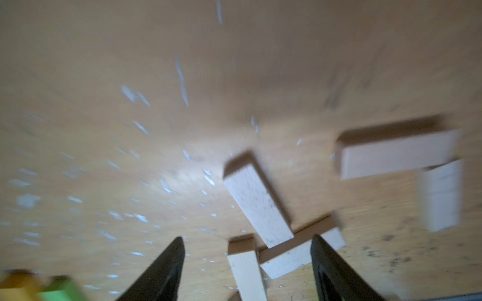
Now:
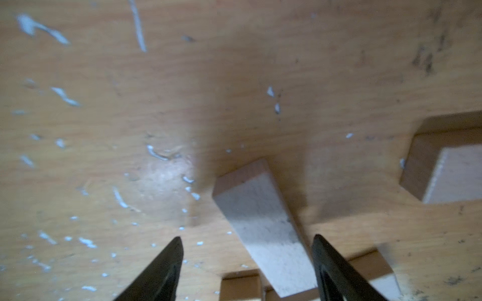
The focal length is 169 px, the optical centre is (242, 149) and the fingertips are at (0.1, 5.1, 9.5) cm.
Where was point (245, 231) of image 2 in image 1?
[242, 200]
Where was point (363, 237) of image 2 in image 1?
[319, 206]
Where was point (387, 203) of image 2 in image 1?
[329, 182]
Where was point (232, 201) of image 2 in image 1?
[233, 182]
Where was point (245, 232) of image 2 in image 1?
[242, 201]
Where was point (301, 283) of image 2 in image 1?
[280, 236]
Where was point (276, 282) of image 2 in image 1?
[264, 236]
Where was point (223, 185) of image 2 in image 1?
[228, 173]
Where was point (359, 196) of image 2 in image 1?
[311, 178]
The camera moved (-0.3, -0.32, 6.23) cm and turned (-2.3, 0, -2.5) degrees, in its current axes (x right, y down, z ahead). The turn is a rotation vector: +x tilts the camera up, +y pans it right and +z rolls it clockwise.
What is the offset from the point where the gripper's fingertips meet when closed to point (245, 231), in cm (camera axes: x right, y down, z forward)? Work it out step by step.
In image 1: (242, 200)
Lens distortion: small
Without the rotation = (242, 200) rotated by (2.3, 0, 2.5) degrees = (240, 193)
Parallax in y = 193 - 231 = -38 px
Pixels from centre = 193 - 149 = 44 px
Depth = (focal length * move down - pixels from centre * move ahead) / parallax = (169 * (-0.32) - 44 * 6.23) / (-38) = (-54.08 - 274.12) / (-38) = -328.2 / (-38) = 8.6 cm
Right of the camera ≈ 0.1 cm
Down from the camera ≈ 3.9 cm
Offset = (right, down, depth) - fingertips = (0.1, 3.9, 8.6) - (0.1, 5.1, 9.5) = (0.0, -1.2, -0.9) cm
Between the fingers? maybe
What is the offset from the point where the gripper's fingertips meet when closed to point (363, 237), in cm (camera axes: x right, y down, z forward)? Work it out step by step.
In image 1: (319, 206)
Lens distortion: small
Without the rotation = (319, 206) rotated by (2.3, 0, 2.5) degrees = (316, 202)
Parallax in x = 316 - 363 = -47 px
Pixels from centre = 316 - 242 = 74 px
Depth = (focal length * move right - pixels from centre * move ahead) / parallax = (169 * (-0.3) - 74 * 6.23) / (-47) = (-50.7 - 461.02) / (-47) = -511.72 / (-47) = 10.9 cm
Right of the camera ≈ 7.8 cm
Down from the camera ≈ 5.3 cm
Offset = (right, down, depth) - fingertips = (7.8, 5.3, 10.9) - (0.1, 5.1, 9.5) = (7.7, 0.2, 1.4) cm
Between the fingers? no
